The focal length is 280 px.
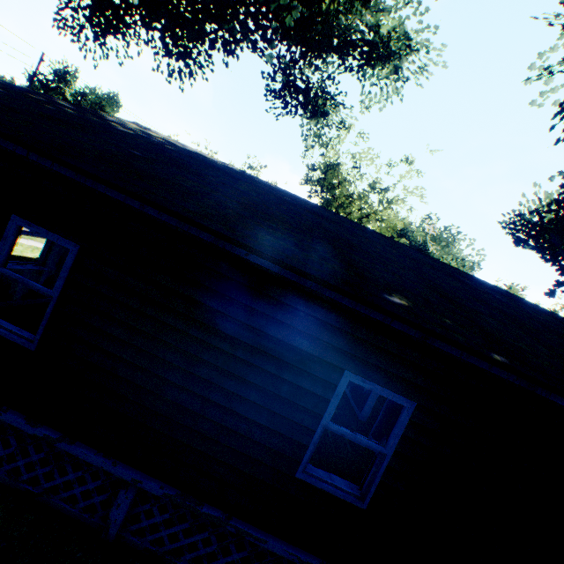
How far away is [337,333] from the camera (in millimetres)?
3770

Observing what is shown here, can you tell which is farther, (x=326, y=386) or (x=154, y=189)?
(x=326, y=386)

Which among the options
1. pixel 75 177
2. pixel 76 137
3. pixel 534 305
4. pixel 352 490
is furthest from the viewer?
pixel 534 305

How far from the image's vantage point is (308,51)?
21.4 meters

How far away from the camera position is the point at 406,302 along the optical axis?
2859mm

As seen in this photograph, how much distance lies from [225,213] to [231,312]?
1.36 meters

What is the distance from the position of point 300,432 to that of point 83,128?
547 centimetres

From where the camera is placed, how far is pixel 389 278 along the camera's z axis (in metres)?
3.55

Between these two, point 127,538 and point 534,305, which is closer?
point 127,538

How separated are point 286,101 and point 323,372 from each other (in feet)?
87.4

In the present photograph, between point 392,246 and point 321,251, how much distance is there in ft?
14.5

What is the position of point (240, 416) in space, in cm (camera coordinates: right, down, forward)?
(-57, 183, 383)

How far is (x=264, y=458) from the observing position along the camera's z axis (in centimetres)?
383

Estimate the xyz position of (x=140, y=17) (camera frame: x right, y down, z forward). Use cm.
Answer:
(-1091, -2042, 2175)

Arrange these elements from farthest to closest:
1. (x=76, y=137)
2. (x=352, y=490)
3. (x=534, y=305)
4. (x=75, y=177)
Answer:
(x=534, y=305), (x=352, y=490), (x=76, y=137), (x=75, y=177)

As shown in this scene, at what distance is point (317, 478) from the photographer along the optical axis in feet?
12.6

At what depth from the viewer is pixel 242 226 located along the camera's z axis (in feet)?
9.55

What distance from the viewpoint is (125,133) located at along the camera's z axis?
5.70 metres

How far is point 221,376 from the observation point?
383cm

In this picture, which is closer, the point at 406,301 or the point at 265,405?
the point at 406,301

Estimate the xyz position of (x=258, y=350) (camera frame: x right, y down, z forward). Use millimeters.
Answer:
(-315, 922, 3807)

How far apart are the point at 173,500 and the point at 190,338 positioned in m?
2.15

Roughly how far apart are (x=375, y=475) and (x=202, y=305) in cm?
328
